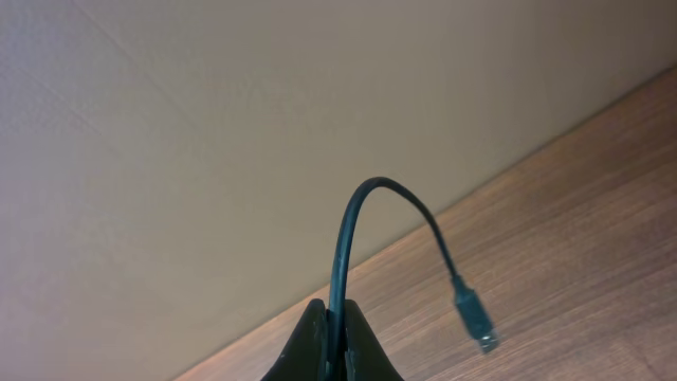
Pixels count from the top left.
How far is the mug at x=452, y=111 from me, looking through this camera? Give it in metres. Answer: no mug visible
Point to a pale wall, then give the depth in metres. Answer: x=264, y=126, 0.457m
